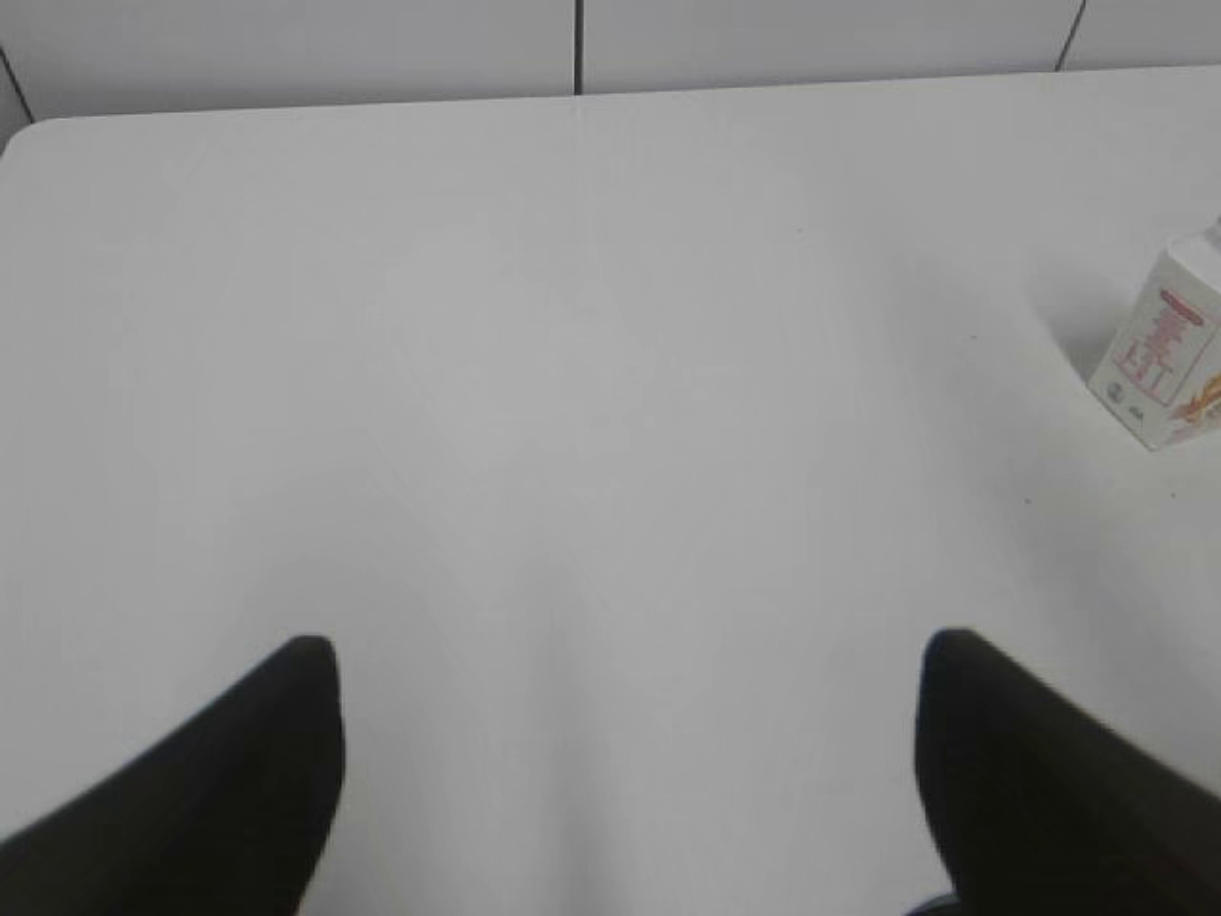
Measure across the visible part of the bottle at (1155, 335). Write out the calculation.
True size ≈ 8.3 cm
Endpoints: (1155, 264), (1155, 449)
Size in pixels = 449 - 264 = 185 px
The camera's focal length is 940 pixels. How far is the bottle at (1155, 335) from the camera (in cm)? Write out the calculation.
Distance from the camera = focal length × true size / size in pixels = 940 × 8.3 / 185 = 42.2 cm
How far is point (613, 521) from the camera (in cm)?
40.2
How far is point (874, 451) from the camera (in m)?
0.428
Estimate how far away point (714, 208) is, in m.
0.561
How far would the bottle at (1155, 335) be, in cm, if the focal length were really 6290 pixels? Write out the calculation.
Distance from the camera = focal length × true size / size in pixels = 6290 × 8.3 / 185 = 282.2 cm
